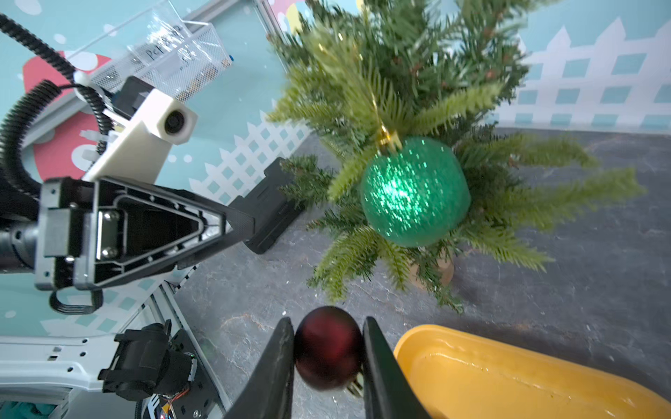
- From the camera's viewpoint, is pixel (74, 276) closer in than the red bauble near (329, 347)? True or false?
- false
- From the camera's viewpoint, is pixel (439, 120) closer in than pixel (565, 265)? True or false?
- true
- From the camera's viewpoint, is pixel (398, 262) closer in than pixel (419, 182)? True or false?
- false
- Range to pixel (69, 245)?
- roughly 6 inches
